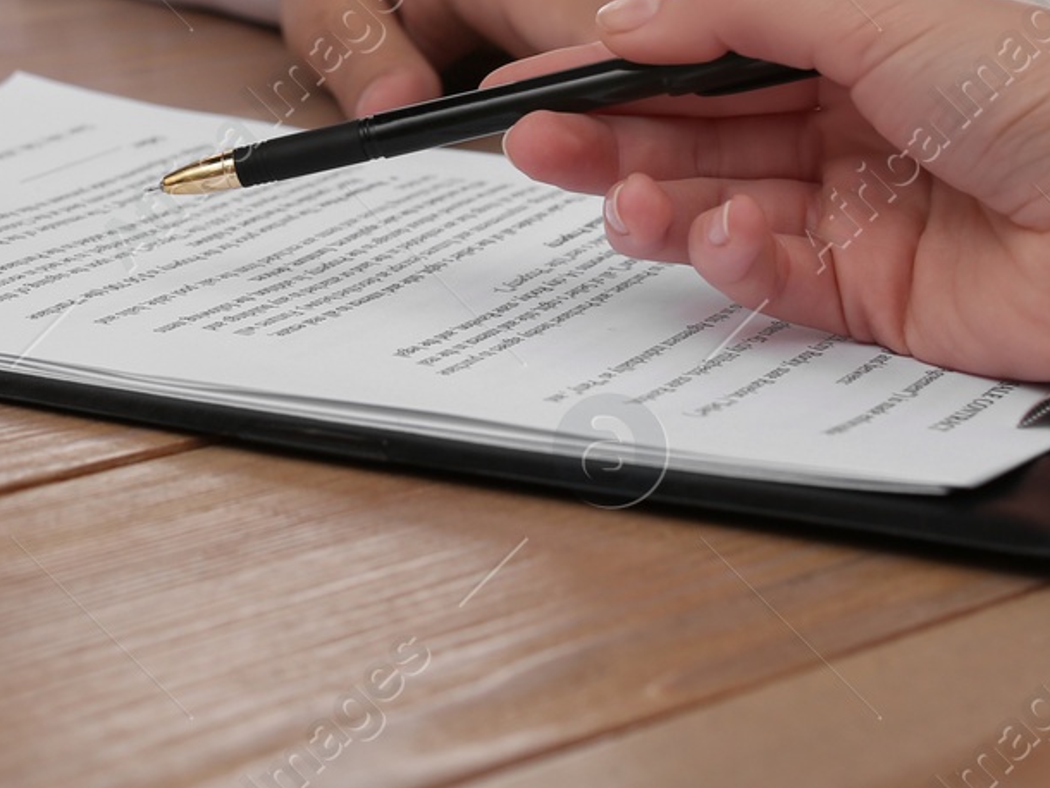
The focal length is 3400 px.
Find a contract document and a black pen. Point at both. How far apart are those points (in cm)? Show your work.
Contract document: at (267, 296), depth: about 56.2 cm
Black pen: at (469, 121), depth: about 57.8 cm
Gap in the image plane: about 4.5 cm
Depth gap = 57.8 - 56.2 = 1.6 cm
Total distance = sqrt(gap in the image plane^2 + depth gap^2) = sqrt(4.5^2 + 1.6^2) = 4.8 cm
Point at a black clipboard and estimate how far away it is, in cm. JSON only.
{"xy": [1004, 510], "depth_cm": 47.7}
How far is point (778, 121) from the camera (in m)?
0.590
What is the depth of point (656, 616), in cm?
45.6
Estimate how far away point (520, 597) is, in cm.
46.1
